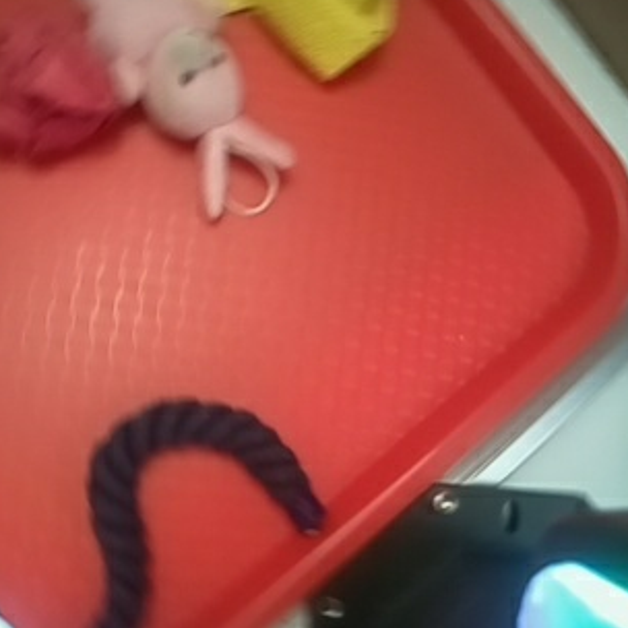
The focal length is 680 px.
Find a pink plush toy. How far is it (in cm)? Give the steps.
Location: (153, 29)
Edges: (123, 103), (228, 49)
Size in the image = √((228 - 123)² + (103 - 49)²) = 118 px
Physical size ≈ 4.3 cm
Depth = focal length · physical size / size in the image = 680 · 4.3 / 118 = 24.8 cm
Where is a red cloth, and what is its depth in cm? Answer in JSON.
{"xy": [56, 98], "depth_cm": 22.9}
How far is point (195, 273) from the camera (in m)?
0.264
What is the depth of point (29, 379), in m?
0.251
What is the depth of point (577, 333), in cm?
27.5
